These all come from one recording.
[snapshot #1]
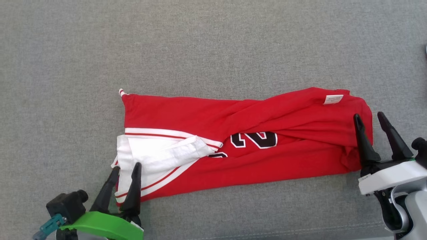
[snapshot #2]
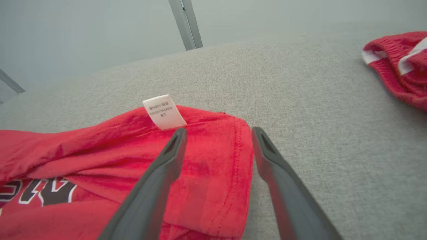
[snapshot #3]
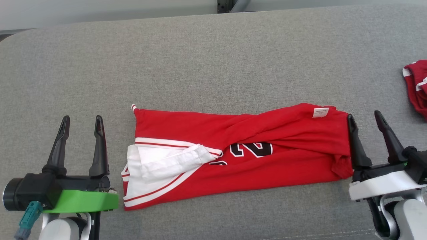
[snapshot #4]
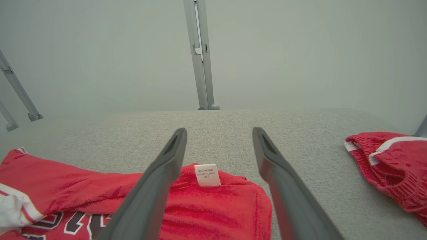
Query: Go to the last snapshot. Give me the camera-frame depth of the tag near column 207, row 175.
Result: about 7.7 inches
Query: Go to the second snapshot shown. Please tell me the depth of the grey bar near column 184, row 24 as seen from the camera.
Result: about 23.7 inches
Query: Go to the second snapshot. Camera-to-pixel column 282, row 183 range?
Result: about 2.8 inches
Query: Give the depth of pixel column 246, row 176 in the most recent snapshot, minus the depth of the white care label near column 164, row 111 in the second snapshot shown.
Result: 4.0 inches
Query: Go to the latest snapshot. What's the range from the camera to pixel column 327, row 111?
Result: about 16.2 inches
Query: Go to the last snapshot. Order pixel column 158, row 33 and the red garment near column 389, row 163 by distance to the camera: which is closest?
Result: the red garment near column 389, row 163
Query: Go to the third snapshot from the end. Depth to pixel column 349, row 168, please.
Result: about 4.7 inches
